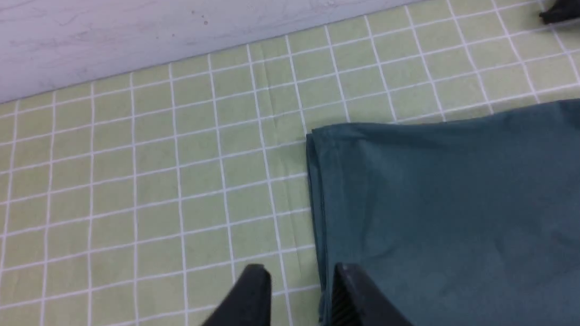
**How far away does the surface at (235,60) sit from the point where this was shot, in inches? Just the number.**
22.4

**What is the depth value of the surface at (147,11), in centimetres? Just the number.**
52.9

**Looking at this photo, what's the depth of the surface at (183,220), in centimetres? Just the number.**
48.6

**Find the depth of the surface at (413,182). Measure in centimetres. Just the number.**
45.9

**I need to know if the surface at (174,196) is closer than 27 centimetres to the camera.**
no

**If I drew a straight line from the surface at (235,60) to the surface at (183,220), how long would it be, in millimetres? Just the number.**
200

